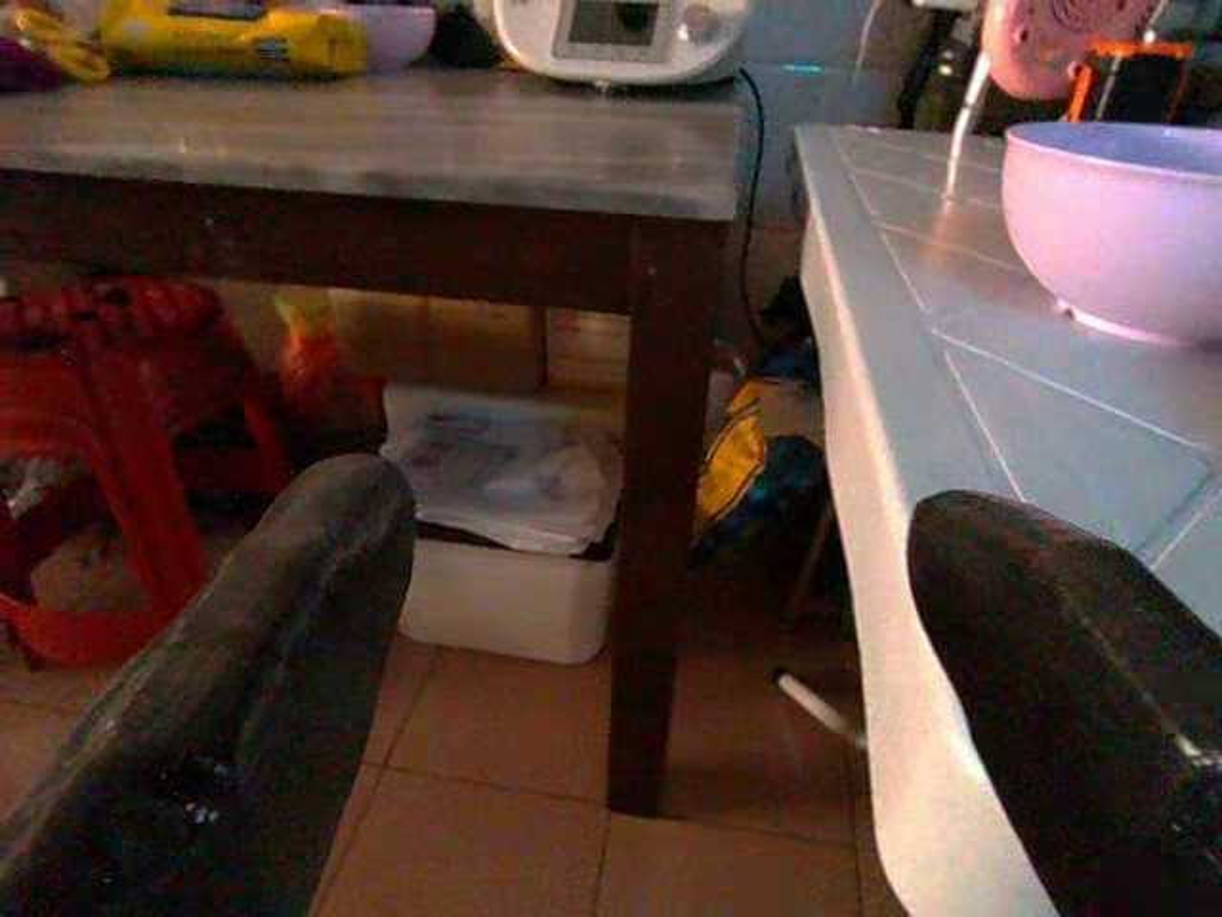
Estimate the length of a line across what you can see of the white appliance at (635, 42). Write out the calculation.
Actual size: about 24.6 cm
Endpoints: (501, 42), (739, 42)
Apparent size = 739 - 501 = 238 px
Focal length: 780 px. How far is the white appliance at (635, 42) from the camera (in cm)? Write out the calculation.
Distance = focal length * actual size / apparent size = 780 * 24.6 / 238 = 80.6 cm
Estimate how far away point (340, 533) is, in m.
0.08
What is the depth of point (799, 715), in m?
1.00
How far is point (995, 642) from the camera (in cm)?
8.4
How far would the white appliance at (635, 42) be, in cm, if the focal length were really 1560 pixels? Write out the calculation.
Distance = focal length * actual size / apparent size = 1560 * 24.6 / 238 = 161.2 cm
